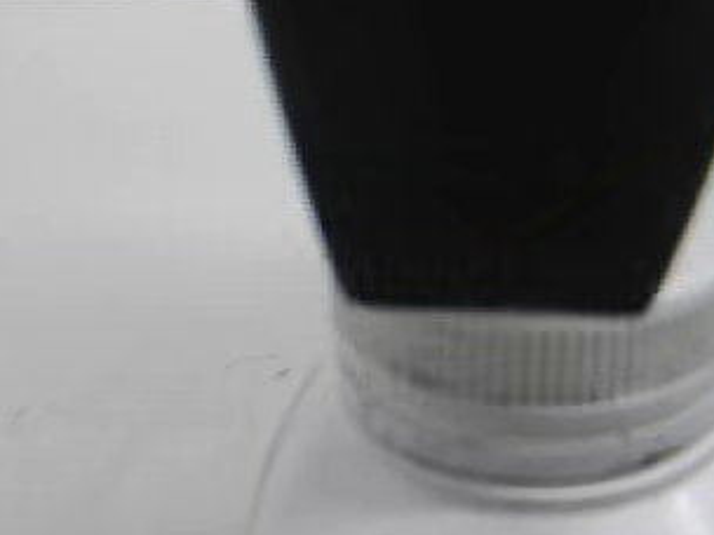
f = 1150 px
camera range to the cap at pixel [541, 381] (inches): 3.6
lens-to-spot at pixel [205, 425] distance (inches): 11.4
the spot at pixel [88, 221] rearward offset from the spot at pixel [55, 432] (inches): 3.9
